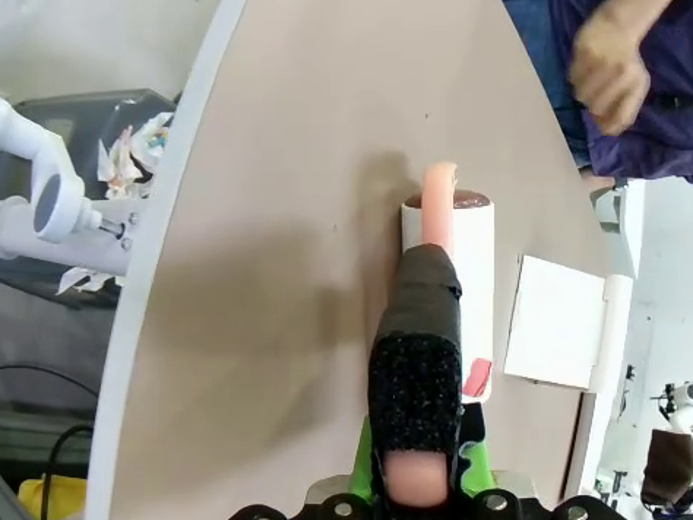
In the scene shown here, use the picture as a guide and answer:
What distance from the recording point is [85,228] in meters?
0.299

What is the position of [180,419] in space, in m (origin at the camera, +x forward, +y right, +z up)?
(0.160, -0.054, -0.051)

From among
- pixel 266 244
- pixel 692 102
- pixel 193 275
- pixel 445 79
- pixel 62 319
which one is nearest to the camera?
pixel 193 275

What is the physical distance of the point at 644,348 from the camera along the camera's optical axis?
142.42 inches

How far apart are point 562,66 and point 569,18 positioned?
74mm

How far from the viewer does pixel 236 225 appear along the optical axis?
6.89 inches

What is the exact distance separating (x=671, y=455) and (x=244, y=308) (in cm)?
102.0

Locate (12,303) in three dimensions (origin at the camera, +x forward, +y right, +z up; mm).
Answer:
(848, -621, -76)

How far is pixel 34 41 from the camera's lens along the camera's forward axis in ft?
2.804

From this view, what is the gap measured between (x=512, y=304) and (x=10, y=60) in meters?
0.972

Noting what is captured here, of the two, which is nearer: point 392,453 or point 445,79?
point 392,453

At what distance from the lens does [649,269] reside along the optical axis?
375.5 cm

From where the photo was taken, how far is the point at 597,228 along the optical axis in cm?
76.1

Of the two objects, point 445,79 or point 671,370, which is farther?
point 671,370

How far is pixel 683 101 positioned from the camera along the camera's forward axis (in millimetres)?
634

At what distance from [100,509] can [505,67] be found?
0.376 meters

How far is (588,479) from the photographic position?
0.968 metres

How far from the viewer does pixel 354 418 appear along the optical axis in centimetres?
24.3

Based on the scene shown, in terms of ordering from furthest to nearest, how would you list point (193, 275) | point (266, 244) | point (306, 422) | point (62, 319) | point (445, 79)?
1. point (62, 319)
2. point (445, 79)
3. point (306, 422)
4. point (266, 244)
5. point (193, 275)

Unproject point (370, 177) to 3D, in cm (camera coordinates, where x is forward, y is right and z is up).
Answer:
(23.7, 1.1, 3.7)

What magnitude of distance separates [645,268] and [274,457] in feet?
14.161

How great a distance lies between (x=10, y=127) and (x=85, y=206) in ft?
0.249

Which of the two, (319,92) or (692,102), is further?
(692,102)
